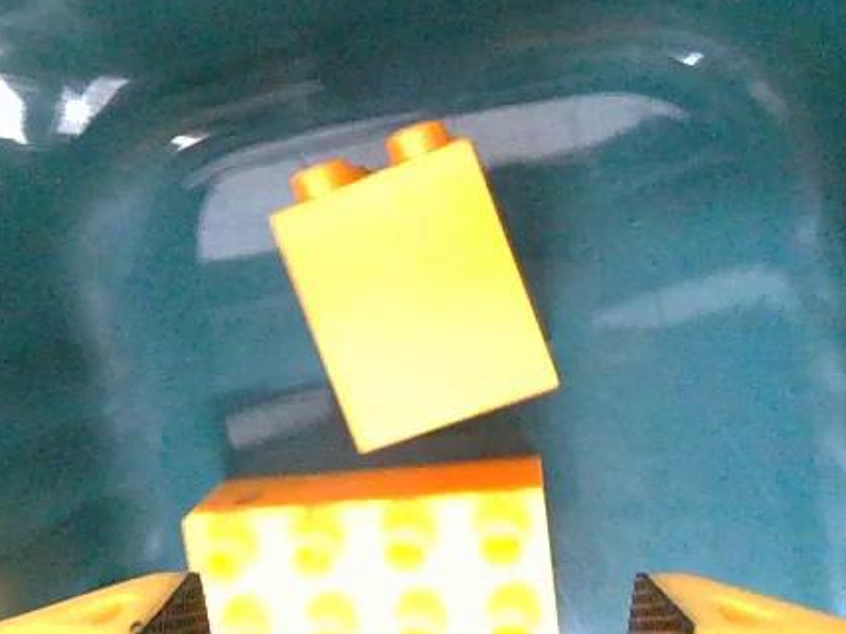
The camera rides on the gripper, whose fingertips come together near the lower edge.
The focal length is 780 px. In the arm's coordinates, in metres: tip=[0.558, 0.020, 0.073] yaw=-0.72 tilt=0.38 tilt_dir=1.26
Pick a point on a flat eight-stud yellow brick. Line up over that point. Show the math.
Flat eight-stud yellow brick: pixel (372, 577)
Spot straight below the gripper: (453, 506)
Offset right in the picture ≈ -0.014 m
Offset up in the picture ≈ -0.014 m
Picture right, in the arm's axes = (cos(yaw), sin(yaw)) = (cos(-0.72), sin(-0.72)) = (0.752, -0.659)
Picture up, in the arm's axes = (-sin(yaw), cos(yaw)) = (0.659, 0.752)
Move = offset right · picture right + offset up · picture up = -0.014 · (0.752, -0.659) + (-0.014) · (0.659, 0.752) = (-0.020, -0.001) m
Target = tip + move = (0.558, 0.020) + (-0.020, -0.001) = (0.538, 0.019) m
Length of the move = √((-0.020)² + (-0.001)²) = 0.02002 m
Lined up before moving (within 0.02 m)? 0.02002 ≥ 0.02, so no
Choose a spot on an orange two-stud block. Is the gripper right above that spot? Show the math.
Orange two-stud block: pixel (412, 301)
Spot straight below the gripper: (453, 506)
Offset right in the picture ≈ -0.005 m
Offset up in the picture ≈ 0.035 m
Picture right, in the arm's axes = (cos(yaw), sin(yaw)) = (cos(-0.72), sin(-0.72)) = (0.752, -0.659)
Picture up, in the arm's axes = (-sin(yaw), cos(yaw)) = (0.659, 0.752)
Move = offset right · picture right + offset up · picture up = -0.005 · (0.752, -0.659) + 0.035 · (0.659, 0.752) = (0.019, 0.030) m
Target = tip + move = (0.558, 0.020) + (0.019, 0.030) = (0.577, 0.050) m
Length of the move = √(0.019² + 0.030²) = 0.036 m
Lined up (within 0.02 m)? 0.036 ≥ 0.02, so no
